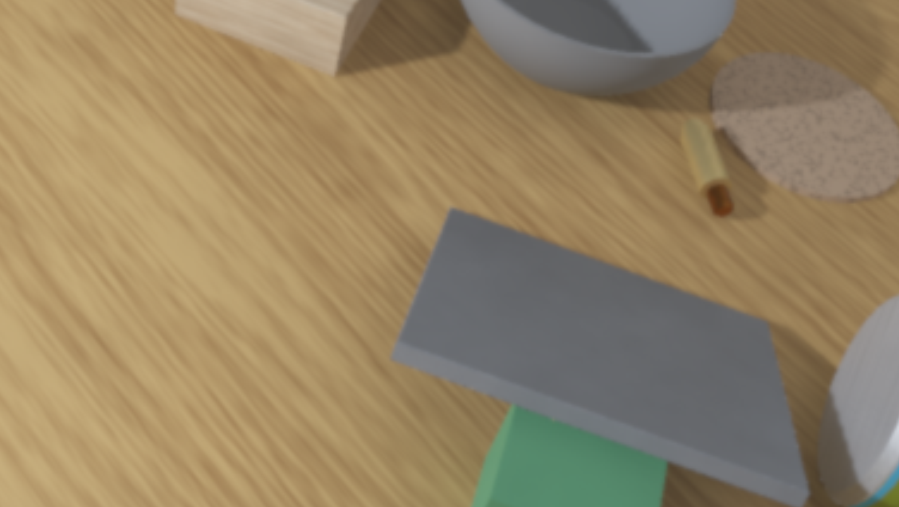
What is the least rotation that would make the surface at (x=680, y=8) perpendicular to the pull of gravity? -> 57 degrees
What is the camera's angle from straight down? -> 42 degrees
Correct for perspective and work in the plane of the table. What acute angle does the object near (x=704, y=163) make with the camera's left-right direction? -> 82 degrees
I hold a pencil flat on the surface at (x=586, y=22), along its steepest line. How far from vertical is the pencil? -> 90 degrees
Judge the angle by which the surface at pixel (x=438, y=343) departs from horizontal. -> 23 degrees
